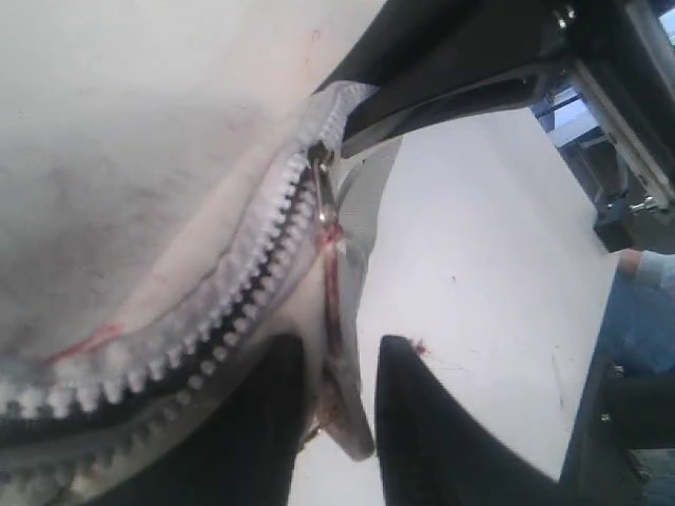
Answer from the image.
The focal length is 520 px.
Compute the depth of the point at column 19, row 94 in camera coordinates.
About 11.3 inches.
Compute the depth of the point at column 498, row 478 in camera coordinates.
About 2.6 inches.
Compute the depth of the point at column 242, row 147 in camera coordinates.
About 14.2 inches.
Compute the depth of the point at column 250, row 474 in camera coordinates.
About 2.7 inches.
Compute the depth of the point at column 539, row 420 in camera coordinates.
About 18.0 inches.
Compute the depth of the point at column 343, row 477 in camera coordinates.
About 12.6 inches.
